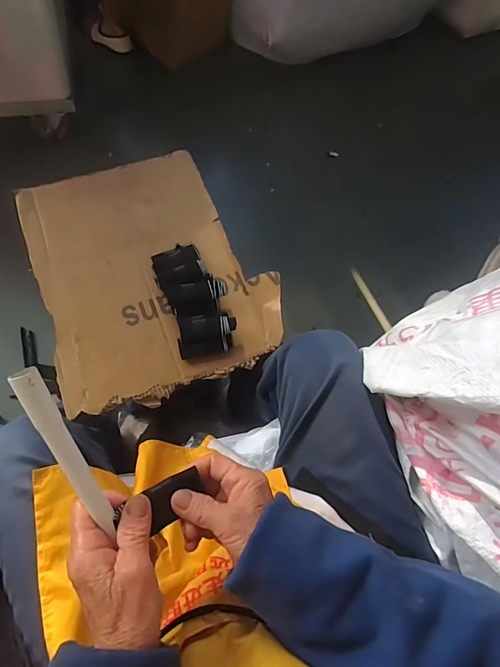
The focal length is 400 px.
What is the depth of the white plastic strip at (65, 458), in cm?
28.1
